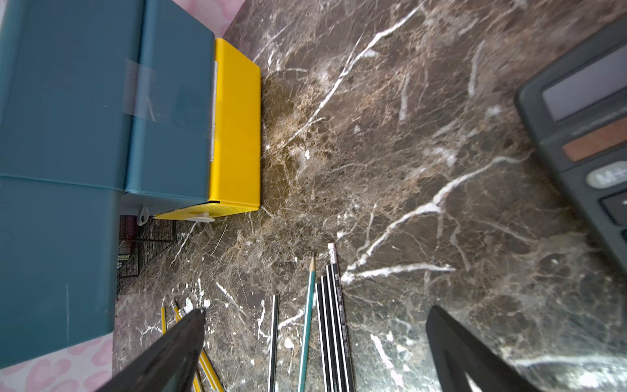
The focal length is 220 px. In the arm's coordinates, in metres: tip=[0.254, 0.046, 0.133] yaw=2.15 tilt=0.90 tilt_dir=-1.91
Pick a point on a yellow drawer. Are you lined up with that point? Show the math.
Yellow drawer: pixel (234, 128)
Spot straight below the gripper: (399, 285)
Error right in the picture ~ -0.175 m
Error up in the picture ~ 0.167 m
Picture right, in the arm's axes = (cos(yaw), sin(yaw)) = (cos(2.15), sin(2.15)) = (-0.547, 0.837)
Picture up, in the arm's axes = (-sin(yaw), cos(yaw)) = (-0.837, -0.547)
Move = error right * picture right + error up * picture up = -0.175 * (-0.547, 0.837) + 0.167 * (-0.837, -0.547) = (-0.044, -0.238) m
Target = tip + move = (0.254, 0.046) + (-0.044, -0.238) = (0.210, -0.192) m
Length of the move = sqrt((-0.044)**2 + (-0.238)**2) = 0.242 m
Lined up (within 0.02 m)? 0.242 >= 0.02, so no
